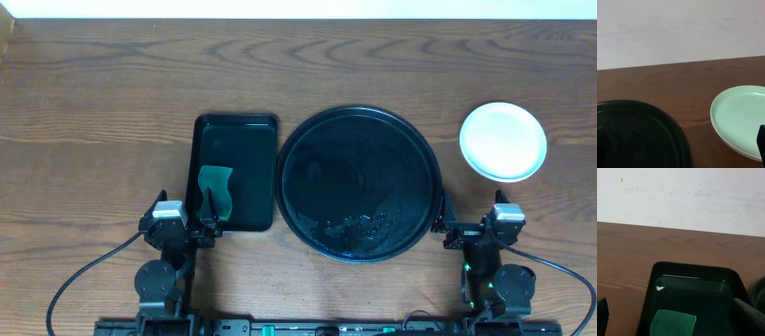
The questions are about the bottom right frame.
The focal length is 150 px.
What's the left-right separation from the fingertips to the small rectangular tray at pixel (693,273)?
right 58 millimetres
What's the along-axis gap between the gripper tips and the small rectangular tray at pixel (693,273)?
226 millimetres
